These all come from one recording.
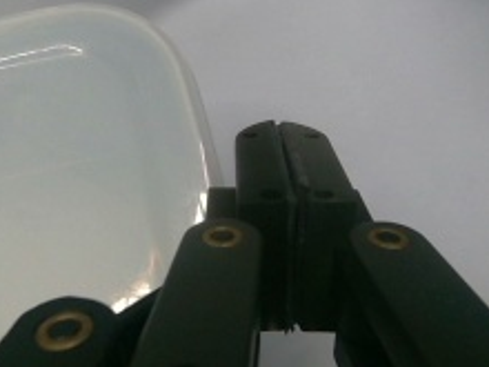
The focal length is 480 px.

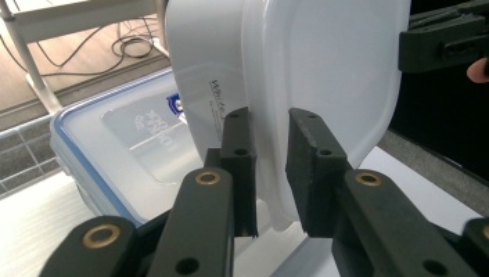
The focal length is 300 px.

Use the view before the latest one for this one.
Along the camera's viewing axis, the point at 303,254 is 3 inches out.
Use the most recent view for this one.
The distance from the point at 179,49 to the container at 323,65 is 3 inches.
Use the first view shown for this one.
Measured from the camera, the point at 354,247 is 3 inches away.
